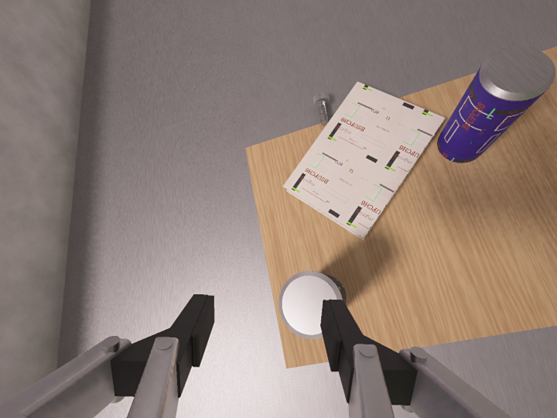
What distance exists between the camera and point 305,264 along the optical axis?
1.185ft

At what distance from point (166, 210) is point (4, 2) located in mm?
445

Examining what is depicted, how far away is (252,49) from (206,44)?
0.324 ft

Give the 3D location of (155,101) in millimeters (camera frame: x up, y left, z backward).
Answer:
(199, 228, -505)

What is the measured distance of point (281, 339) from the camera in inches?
13.61

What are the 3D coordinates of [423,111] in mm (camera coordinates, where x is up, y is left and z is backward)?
(126, -186, -352)

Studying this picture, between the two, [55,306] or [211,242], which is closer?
[211,242]

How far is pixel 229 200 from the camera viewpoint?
1.361ft

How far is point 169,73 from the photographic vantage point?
0.514 metres

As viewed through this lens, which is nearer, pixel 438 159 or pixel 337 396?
pixel 337 396

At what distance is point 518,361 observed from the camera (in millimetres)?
283

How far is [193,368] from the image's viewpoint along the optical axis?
14.37 inches

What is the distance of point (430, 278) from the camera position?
0.321 metres

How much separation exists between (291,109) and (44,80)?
0.459 metres

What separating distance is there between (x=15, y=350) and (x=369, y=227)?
50.9cm

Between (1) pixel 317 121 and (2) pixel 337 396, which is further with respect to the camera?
(1) pixel 317 121

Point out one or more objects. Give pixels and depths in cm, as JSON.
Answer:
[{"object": "can", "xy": [308, 301], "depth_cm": 22.1}, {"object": "bolt", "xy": [322, 106], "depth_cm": 39.5}, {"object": "book", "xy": [362, 157], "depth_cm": 35.7}]

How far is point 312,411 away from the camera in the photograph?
0.318 meters
